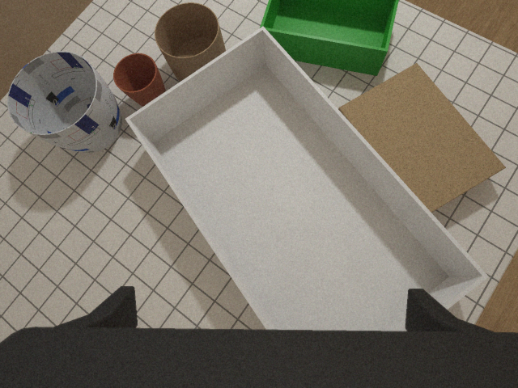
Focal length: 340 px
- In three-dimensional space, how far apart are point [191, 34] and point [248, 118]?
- 13 cm
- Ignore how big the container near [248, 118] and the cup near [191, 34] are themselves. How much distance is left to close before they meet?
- 2 cm
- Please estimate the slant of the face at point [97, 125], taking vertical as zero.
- 4 degrees
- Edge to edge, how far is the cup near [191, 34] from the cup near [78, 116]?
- 7 cm
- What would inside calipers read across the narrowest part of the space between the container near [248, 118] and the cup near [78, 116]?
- 3 cm
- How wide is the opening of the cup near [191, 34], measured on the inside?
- 7 cm
